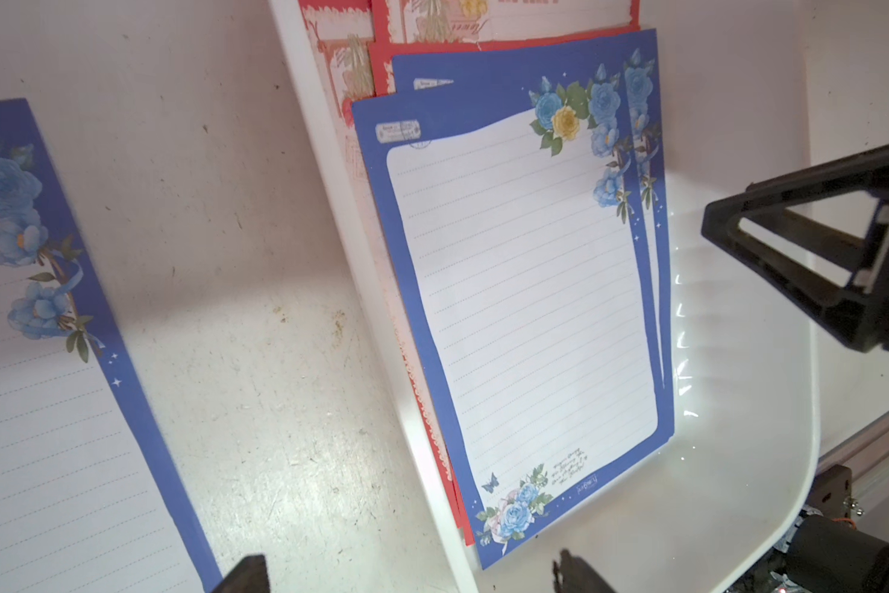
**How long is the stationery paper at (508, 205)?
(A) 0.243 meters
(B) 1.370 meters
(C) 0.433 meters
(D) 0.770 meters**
(A) 0.243 meters

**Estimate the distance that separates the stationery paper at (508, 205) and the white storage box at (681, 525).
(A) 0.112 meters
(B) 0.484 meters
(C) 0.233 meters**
(C) 0.233 meters

